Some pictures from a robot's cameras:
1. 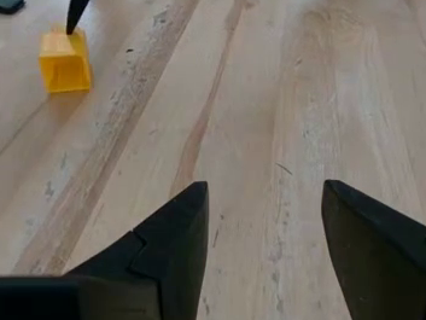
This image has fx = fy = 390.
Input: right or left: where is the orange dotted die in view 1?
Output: left
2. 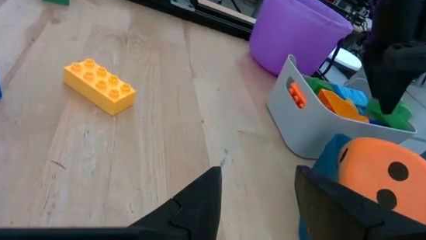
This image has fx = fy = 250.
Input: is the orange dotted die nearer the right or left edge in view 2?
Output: right
